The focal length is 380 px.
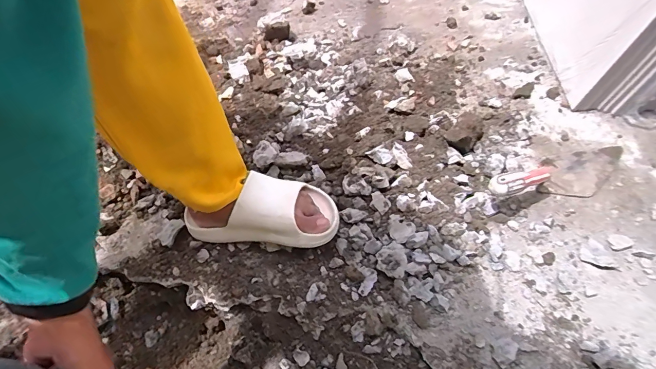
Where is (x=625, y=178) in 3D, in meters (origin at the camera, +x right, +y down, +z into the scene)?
(0.502, -0.011, 0.637)

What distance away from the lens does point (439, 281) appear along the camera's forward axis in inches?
21.91

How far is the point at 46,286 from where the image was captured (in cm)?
32.3

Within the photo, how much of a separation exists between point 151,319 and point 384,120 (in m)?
0.58

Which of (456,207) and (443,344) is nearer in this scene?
(443,344)

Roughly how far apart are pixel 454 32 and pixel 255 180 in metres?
0.77

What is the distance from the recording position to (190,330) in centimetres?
64.8

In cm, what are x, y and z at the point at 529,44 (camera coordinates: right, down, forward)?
(49.4, -34.3, 92.3)

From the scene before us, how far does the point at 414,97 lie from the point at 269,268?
1.559ft

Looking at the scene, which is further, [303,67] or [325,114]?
[303,67]

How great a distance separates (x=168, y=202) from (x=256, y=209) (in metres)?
0.24

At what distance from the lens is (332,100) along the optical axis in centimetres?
84.7

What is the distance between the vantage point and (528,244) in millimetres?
590

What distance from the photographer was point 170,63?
41.2cm

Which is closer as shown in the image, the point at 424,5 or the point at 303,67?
the point at 303,67

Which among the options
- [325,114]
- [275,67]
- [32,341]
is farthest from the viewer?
[275,67]

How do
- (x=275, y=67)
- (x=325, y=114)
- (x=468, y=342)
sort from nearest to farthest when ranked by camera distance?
(x=468, y=342) → (x=325, y=114) → (x=275, y=67)

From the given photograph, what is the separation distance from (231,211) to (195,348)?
0.830ft

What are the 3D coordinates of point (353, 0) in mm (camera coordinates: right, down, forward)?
(84, -609, 1246)

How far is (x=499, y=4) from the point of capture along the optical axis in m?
1.06

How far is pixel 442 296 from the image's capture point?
54.6cm

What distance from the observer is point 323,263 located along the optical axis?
607 mm

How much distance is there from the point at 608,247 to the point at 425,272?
0.912 feet
